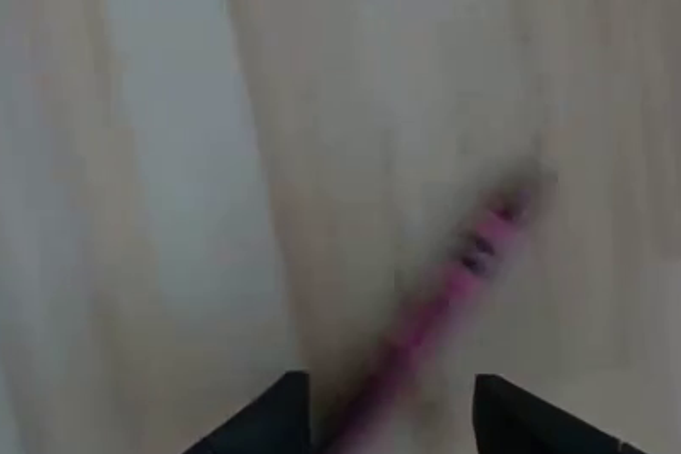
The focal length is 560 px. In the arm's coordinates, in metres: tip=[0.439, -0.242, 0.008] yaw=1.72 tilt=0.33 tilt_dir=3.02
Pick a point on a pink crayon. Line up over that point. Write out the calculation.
Pink crayon: at (429, 330)
Going straight down, the gripper lands at: (394, 391)
Offset right in the image ≈ 0.007 m
Offset up in the image ≈ 0.012 m
Image right, in the arm's axes = (cos(yaw), sin(yaw)) = (cos(1.72), sin(1.72)) = (-0.149, 0.989)
Image up, in the arm's axes = (-sin(yaw), cos(yaw)) = (-0.989, -0.149)
Move = offset right * image right + offset up * image up = 0.007 * (-0.149, 0.989) + 0.012 * (-0.989, -0.149) = (-0.013, 0.005) m
Goal = tip + move = (0.439, -0.242) + (-0.013, 0.005) = (0.426, -0.237) m
Distance to move = sqrt((-0.013)^2 + 0.005^2) = 0.014 m
Lined up already (within 0.02 m)? 0.014 < 0.02, so yes
